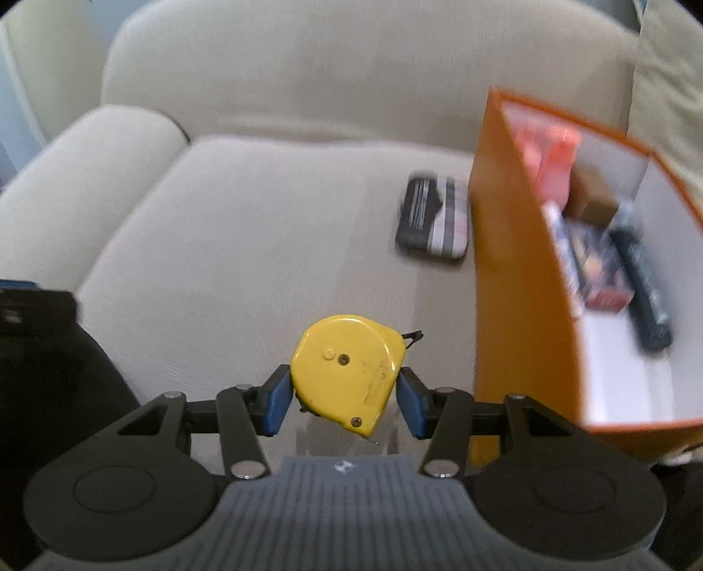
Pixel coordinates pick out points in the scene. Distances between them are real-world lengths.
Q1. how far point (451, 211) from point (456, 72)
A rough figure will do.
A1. 22 cm

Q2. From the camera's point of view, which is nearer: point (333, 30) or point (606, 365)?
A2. point (606, 365)

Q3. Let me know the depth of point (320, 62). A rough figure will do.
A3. 36 cm

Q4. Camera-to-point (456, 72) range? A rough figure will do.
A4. 33 cm

